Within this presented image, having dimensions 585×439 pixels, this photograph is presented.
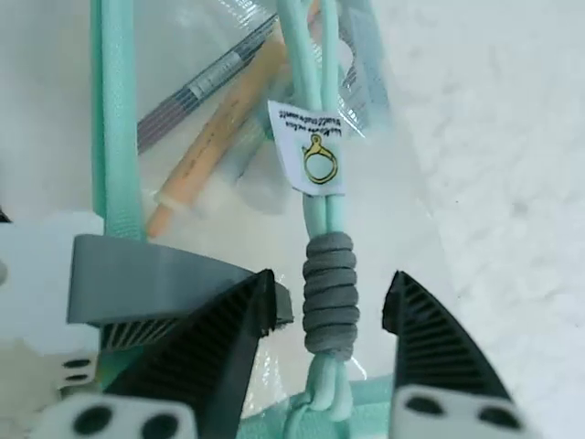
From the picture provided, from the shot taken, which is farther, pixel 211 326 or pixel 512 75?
pixel 512 75

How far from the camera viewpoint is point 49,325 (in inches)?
3.64

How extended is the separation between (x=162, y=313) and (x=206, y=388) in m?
0.033

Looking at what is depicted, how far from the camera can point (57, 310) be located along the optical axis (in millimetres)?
94

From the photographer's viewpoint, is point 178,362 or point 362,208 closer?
point 178,362

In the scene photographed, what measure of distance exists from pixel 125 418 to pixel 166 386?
12 mm

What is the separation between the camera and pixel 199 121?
0.759 ft

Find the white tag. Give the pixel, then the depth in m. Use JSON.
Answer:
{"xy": [314, 146], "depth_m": 0.141}

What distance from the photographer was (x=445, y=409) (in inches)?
3.10

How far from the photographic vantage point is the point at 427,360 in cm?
9.3

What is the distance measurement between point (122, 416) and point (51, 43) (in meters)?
0.216

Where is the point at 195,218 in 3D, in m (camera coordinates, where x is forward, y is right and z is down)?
(0.242, -0.062, -0.001)

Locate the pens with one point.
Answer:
[206, 152]

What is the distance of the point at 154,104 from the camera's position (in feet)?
0.746

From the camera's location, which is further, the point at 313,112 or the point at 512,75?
the point at 512,75

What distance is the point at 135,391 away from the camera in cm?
8.0

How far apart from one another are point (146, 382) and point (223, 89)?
7.06 inches

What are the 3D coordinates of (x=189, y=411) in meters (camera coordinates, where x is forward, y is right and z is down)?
(0.075, -0.020, 0.035)

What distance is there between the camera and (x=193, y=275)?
12.3 cm
